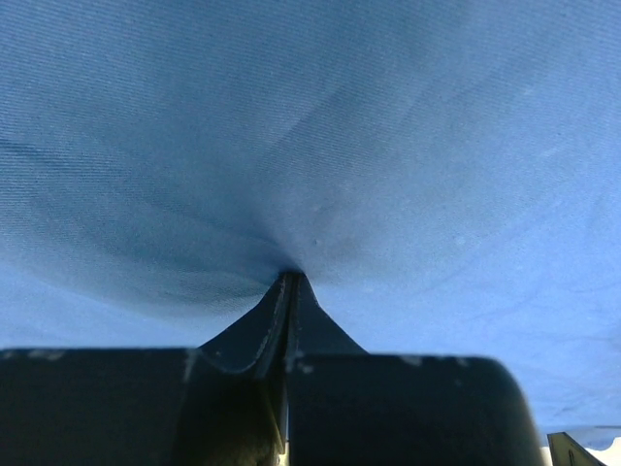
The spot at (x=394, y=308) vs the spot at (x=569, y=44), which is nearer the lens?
The spot at (x=569, y=44)

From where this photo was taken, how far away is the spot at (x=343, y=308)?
Approx. 0.170 m

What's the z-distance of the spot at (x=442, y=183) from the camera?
Approx. 0.108 m

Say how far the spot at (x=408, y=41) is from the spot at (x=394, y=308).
Approx. 0.124 m

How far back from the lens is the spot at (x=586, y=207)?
Approx. 0.121 m

